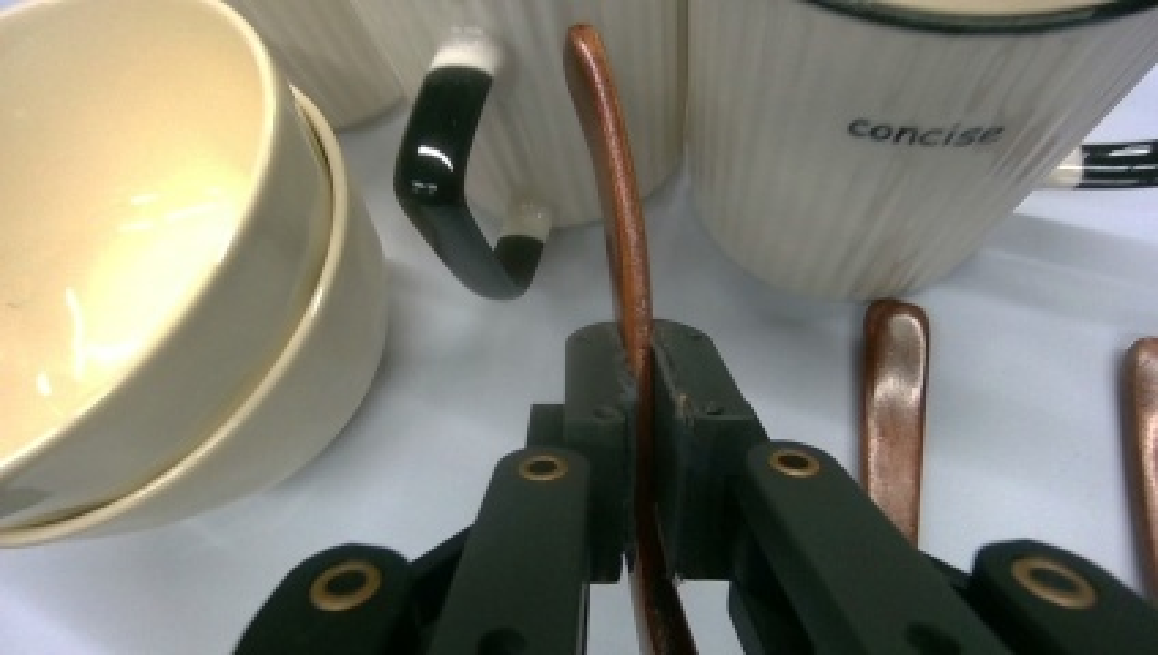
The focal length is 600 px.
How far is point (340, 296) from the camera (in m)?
0.125
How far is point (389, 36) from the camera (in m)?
0.125
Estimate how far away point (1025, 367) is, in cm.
15.4
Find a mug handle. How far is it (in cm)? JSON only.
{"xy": [495, 271], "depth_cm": 13.6}
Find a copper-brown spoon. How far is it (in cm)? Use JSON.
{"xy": [891, 413], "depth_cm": 14.9}
